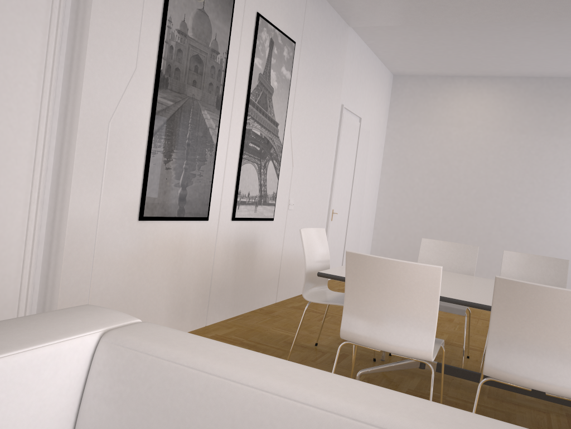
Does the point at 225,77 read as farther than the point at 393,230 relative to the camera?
No

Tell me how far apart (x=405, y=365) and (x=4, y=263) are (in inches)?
97.2

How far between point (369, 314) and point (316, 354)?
1347 millimetres

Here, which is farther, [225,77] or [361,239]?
[361,239]

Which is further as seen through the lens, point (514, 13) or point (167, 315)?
point (514, 13)

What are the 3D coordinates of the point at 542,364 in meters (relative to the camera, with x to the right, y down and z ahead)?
(1.12, 0.70, 2.15)

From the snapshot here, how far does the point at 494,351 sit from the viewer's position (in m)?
2.25

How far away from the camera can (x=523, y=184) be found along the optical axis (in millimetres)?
7954

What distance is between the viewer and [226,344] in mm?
1021

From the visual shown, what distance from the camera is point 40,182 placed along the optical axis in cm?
267

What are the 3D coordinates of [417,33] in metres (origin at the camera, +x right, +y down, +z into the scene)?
(1.77, -2.28, 6.62)

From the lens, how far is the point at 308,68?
17.2 feet

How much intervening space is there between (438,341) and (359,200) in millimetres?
5416

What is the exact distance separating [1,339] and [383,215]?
27.4 ft

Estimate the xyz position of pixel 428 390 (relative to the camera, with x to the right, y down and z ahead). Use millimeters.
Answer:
(941, 1226, 3254)

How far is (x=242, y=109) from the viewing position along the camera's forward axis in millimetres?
4176

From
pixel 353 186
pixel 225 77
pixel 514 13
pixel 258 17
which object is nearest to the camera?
pixel 225 77

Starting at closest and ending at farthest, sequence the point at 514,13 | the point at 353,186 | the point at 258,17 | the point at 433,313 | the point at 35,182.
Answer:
the point at 433,313 → the point at 35,182 → the point at 258,17 → the point at 514,13 → the point at 353,186

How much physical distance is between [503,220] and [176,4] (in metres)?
6.63

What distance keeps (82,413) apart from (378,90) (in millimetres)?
7858

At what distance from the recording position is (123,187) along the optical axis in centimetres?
305

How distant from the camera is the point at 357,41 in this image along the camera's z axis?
6986mm

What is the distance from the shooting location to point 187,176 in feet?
11.7
